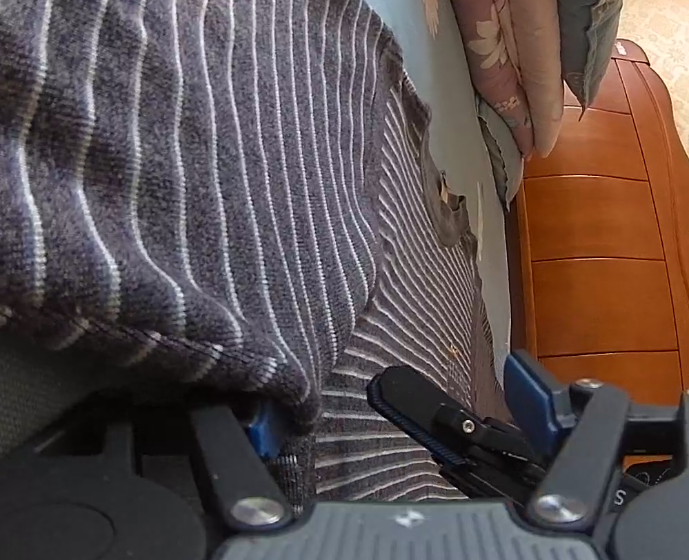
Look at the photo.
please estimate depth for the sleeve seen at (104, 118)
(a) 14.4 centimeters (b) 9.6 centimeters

(b) 9.6 centimeters

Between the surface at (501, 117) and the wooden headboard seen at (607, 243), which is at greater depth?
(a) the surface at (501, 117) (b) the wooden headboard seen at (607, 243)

(b) the wooden headboard seen at (607, 243)

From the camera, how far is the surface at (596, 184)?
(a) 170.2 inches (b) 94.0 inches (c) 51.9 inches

(c) 51.9 inches

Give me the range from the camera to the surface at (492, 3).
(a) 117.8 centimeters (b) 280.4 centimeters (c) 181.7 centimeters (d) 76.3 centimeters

(d) 76.3 centimeters

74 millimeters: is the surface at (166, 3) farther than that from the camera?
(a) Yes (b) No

(a) Yes

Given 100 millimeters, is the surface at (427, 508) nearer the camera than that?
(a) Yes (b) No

(a) Yes

